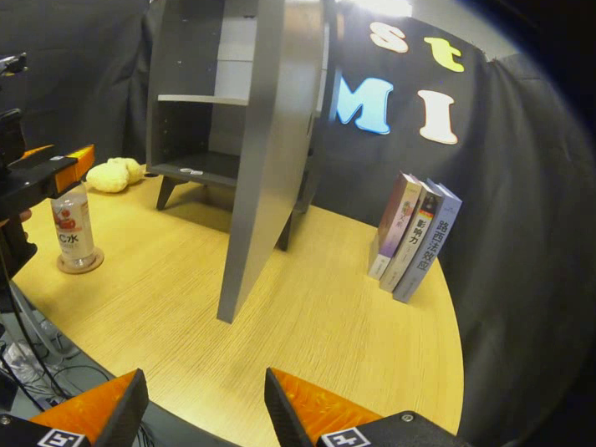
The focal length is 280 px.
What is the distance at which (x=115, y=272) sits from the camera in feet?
1.209

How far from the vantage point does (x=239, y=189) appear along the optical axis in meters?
0.163

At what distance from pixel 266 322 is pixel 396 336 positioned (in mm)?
238

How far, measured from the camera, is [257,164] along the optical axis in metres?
0.155

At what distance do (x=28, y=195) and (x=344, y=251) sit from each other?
0.612 meters

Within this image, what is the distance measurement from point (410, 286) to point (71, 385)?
138.8cm

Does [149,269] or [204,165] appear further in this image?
[204,165]

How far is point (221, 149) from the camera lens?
2.517 ft

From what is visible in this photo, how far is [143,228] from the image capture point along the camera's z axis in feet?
1.667

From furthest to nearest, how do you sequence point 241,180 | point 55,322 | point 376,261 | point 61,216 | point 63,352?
1. point 63,352
2. point 376,261
3. point 61,216
4. point 55,322
5. point 241,180

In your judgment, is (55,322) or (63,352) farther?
(63,352)

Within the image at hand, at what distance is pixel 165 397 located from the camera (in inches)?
8.40

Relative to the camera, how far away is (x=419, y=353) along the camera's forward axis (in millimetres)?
385

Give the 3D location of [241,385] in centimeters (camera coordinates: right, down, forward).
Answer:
(-5.3, 22.0, 26.3)

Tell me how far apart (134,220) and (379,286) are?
1.864 ft

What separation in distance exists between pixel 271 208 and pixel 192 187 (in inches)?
24.73

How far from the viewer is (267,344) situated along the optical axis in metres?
0.334

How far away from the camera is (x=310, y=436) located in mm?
69

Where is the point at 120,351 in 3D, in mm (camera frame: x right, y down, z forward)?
(-212, 184, 245)

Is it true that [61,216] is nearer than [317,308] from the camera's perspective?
Yes

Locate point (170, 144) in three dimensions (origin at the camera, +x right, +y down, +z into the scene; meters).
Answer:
(-0.290, -0.226, 0.574)

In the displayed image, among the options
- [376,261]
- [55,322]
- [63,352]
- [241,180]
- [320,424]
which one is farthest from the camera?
[63,352]

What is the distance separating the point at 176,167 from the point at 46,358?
1270 millimetres
